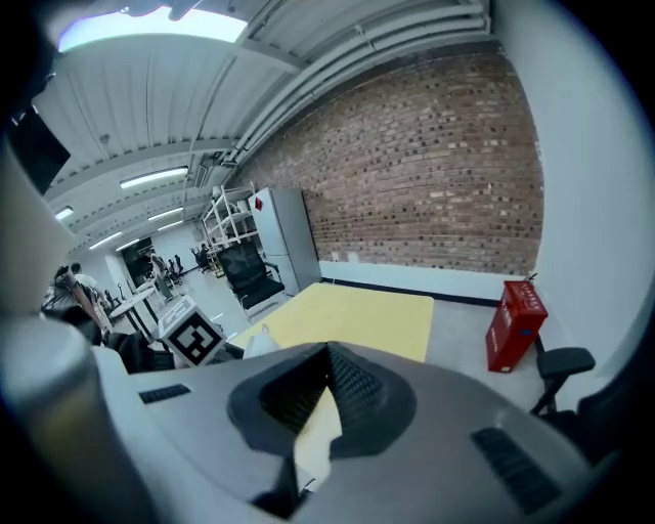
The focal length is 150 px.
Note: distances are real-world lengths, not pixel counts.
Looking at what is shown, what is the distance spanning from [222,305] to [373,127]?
10.611 feet

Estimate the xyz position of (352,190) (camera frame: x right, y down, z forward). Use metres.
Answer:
(0.253, -0.785, 1.583)

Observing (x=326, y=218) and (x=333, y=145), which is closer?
(x=333, y=145)

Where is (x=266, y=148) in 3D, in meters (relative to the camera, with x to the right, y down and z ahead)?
(-1.003, -1.826, 2.046)

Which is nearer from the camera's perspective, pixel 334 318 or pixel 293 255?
pixel 334 318

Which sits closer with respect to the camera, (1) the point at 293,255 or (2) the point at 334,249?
(1) the point at 293,255

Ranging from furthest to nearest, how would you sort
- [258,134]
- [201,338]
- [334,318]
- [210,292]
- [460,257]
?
1. [210,292]
2. [258,134]
3. [460,257]
4. [334,318]
5. [201,338]

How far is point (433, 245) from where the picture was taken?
4.307 ft

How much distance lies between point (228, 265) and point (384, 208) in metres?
1.78

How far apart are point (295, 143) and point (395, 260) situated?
6.394 ft

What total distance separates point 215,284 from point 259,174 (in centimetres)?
286.4

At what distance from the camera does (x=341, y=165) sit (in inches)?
60.04

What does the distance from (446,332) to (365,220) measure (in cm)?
132.2

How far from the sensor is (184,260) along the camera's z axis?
419.1 cm

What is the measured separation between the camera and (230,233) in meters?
3.41

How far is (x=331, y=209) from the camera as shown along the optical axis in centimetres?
184.1

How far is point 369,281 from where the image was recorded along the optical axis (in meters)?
1.91

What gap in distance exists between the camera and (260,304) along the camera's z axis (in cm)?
207.4

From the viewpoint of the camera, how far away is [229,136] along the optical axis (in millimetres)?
1903

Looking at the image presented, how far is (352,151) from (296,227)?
1.09 metres

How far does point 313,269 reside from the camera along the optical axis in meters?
2.21

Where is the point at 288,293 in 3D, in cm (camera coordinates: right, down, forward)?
(-59.2, 43.6, 215.5)

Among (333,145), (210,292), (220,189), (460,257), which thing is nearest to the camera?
(460,257)
